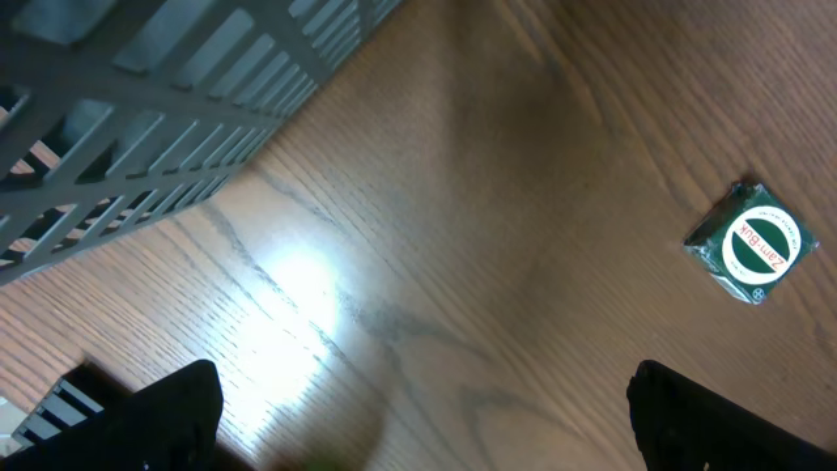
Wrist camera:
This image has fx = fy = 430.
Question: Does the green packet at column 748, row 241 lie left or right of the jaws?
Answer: Relative to the gripper, the green packet at column 748, row 241 is on the right.

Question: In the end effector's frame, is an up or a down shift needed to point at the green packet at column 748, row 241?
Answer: In the end effector's frame, pointing straight at the green packet at column 748, row 241 requires the gripper to move down.

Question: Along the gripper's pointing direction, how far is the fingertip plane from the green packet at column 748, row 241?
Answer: To be level with the green packet at column 748, row 241, the gripper must still advance 7.8 inches.

